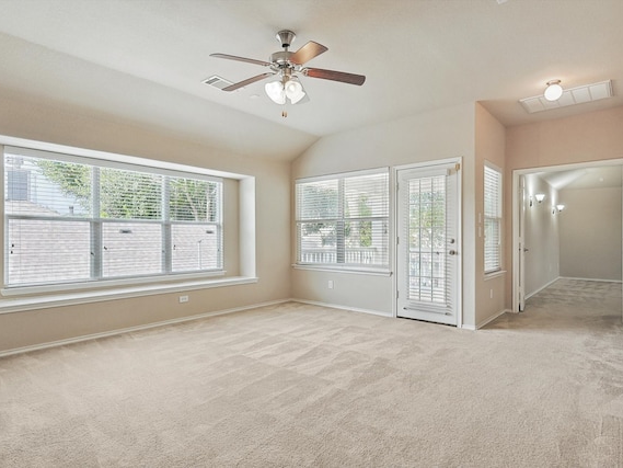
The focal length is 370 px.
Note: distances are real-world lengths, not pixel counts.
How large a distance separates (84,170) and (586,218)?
11.3 m

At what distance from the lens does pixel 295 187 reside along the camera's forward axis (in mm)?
6574

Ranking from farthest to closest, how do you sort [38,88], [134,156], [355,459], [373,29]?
[134,156] > [38,88] > [373,29] > [355,459]

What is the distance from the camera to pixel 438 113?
4.86 meters

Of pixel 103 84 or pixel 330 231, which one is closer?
pixel 103 84

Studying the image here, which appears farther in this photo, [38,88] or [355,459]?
[38,88]

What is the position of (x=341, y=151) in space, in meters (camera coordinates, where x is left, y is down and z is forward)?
(-0.47, -1.31, 5.89)

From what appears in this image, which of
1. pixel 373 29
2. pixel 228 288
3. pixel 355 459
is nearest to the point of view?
pixel 355 459

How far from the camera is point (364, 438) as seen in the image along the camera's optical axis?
7.01 feet

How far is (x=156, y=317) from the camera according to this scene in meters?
4.74

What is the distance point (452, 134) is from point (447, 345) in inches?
104

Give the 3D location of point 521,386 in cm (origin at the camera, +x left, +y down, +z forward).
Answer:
(-163, 118, 287)

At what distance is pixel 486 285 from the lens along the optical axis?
196 inches

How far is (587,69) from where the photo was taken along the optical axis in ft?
12.2

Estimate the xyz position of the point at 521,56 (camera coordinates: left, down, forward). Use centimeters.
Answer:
(-193, -163, 341)

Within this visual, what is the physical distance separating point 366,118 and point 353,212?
56.2 inches

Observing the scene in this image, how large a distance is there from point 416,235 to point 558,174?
4.95m

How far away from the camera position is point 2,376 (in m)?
3.02

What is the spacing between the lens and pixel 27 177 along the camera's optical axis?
403 cm

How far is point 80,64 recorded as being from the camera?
11.2 feet

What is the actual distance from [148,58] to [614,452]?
443 centimetres

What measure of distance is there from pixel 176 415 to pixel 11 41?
10.8 feet

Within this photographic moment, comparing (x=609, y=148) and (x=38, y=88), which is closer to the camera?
(x=38, y=88)
